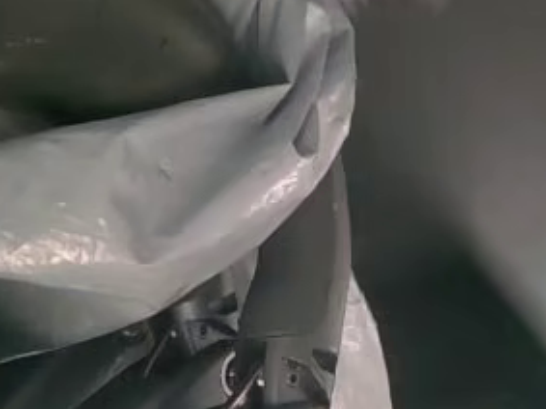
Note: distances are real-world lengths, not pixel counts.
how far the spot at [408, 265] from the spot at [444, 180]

44 millimetres

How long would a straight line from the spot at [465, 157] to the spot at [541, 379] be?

108 millimetres

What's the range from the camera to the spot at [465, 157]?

392 millimetres

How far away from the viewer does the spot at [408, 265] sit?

403 millimetres

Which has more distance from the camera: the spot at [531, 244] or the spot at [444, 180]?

the spot at [531, 244]

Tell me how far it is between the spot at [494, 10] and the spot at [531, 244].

169 millimetres

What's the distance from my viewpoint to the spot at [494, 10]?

342 millimetres

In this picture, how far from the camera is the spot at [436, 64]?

347 millimetres

